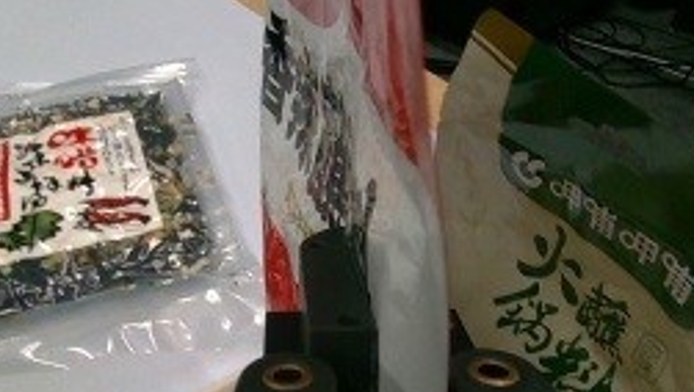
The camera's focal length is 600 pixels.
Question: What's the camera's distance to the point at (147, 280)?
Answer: 29.9 centimeters

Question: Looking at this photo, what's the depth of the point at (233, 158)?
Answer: 39.4 centimeters

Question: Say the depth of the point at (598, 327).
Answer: 18.1 centimeters

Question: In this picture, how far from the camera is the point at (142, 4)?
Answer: 55.1 centimeters

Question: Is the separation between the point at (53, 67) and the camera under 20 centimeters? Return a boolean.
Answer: false

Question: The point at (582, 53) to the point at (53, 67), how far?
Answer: 165.5 centimeters

